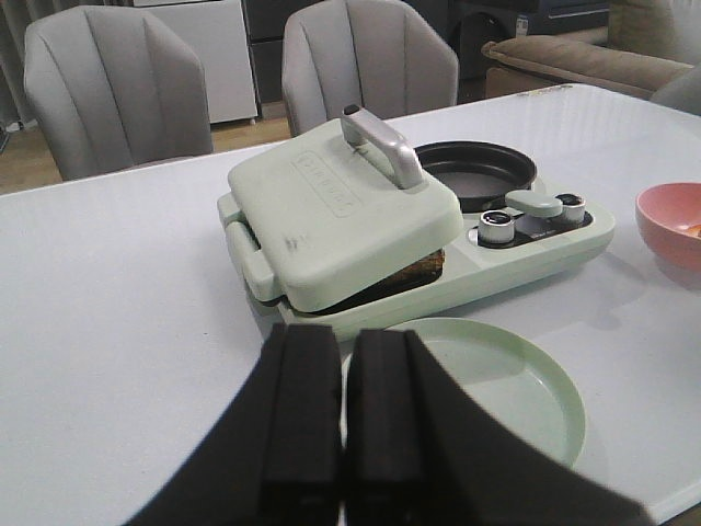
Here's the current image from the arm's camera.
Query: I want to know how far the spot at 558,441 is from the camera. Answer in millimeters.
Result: Estimated at 384mm.
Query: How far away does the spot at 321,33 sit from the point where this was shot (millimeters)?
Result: About 1411mm from the camera.
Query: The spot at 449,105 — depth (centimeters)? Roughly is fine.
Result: 145cm, roughly.
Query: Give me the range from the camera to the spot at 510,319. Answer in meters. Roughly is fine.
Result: That's 0.51m.
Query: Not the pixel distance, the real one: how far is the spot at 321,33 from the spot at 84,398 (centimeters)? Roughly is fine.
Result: ~118cm
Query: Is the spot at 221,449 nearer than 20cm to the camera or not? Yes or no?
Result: yes
